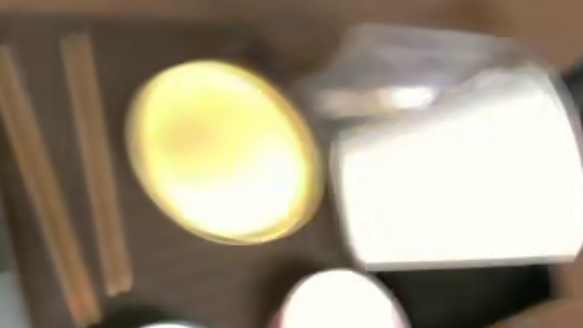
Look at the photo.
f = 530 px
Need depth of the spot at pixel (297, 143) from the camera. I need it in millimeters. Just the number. 544
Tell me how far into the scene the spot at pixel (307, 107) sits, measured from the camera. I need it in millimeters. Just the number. 593
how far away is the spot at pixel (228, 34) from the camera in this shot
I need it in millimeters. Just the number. 578
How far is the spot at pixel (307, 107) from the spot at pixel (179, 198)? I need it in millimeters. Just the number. 207
